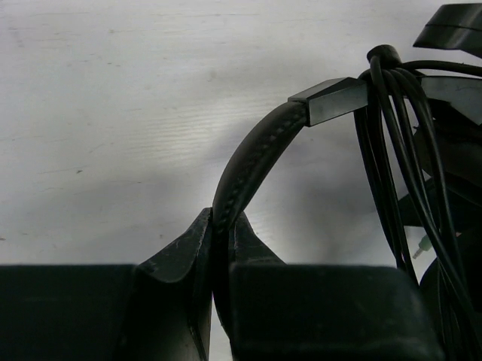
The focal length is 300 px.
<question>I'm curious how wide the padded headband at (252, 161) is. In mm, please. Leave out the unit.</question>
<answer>16</answer>
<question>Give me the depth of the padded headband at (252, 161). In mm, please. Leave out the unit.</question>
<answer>108</answer>
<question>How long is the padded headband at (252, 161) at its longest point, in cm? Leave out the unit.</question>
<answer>5.5</answer>
